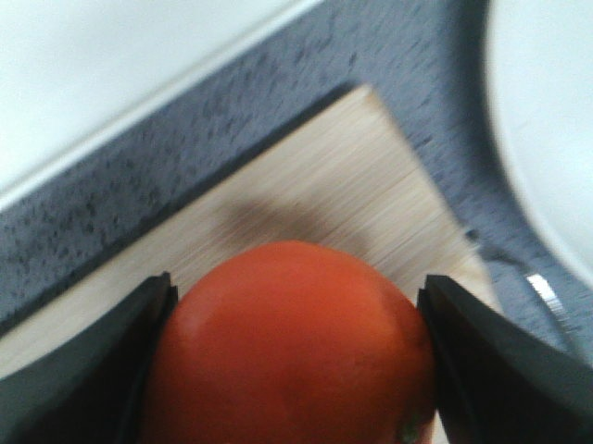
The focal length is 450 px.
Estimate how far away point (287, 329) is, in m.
0.090
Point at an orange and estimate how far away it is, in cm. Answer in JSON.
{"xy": [293, 346], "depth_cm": 8.8}
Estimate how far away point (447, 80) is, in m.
0.173
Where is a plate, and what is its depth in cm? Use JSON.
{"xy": [538, 41], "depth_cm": 17.3}
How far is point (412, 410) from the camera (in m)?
0.093
